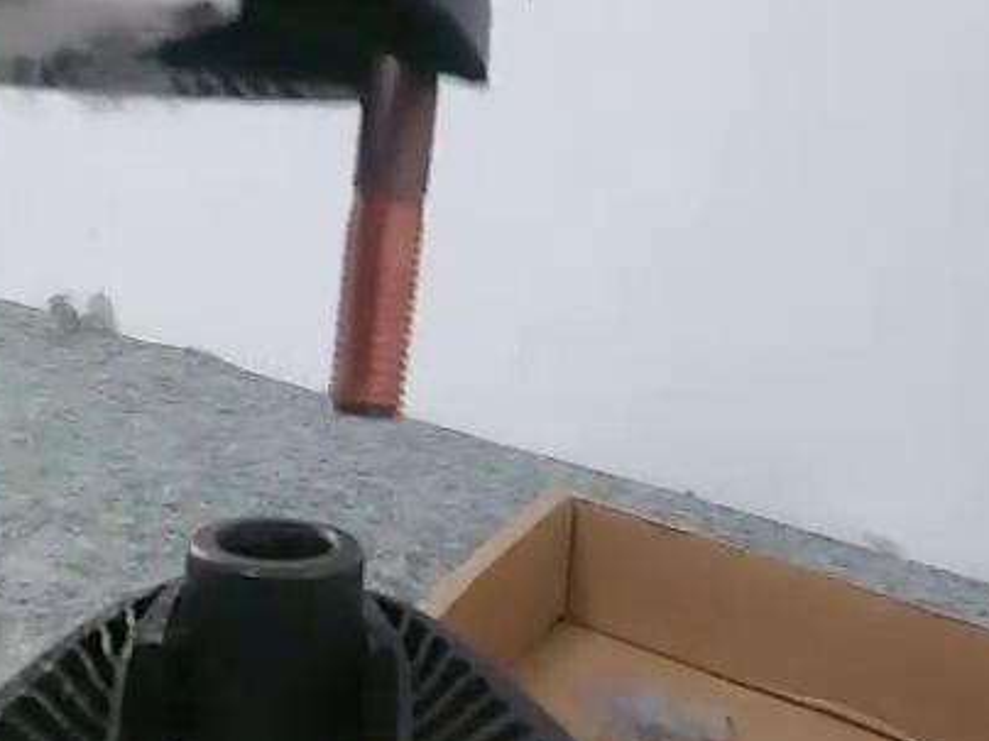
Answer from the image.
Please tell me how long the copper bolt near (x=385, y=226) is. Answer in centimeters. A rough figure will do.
4 centimetres
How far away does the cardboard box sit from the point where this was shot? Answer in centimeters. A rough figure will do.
29 centimetres
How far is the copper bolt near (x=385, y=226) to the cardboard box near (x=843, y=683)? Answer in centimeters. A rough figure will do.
22 centimetres
